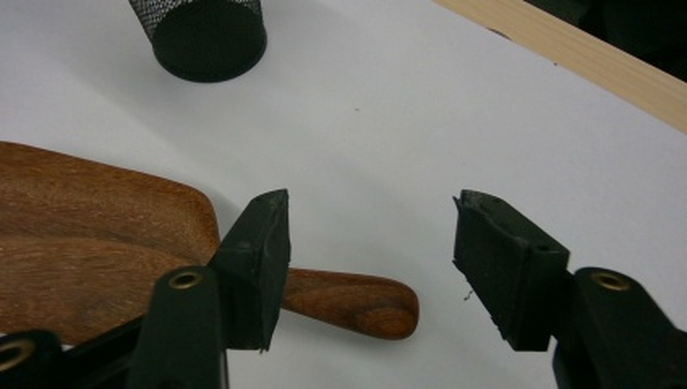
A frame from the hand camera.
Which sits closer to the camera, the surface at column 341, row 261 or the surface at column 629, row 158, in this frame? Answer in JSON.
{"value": "surface at column 341, row 261"}
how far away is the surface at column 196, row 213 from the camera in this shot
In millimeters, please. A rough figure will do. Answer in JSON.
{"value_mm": 174}
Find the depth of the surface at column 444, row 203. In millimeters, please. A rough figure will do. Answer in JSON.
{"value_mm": 226}
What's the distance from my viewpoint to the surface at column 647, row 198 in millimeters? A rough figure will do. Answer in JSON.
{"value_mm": 241}
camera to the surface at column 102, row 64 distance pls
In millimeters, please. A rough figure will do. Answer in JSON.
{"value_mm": 249}
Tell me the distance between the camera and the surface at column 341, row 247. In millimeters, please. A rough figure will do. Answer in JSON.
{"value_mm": 208}
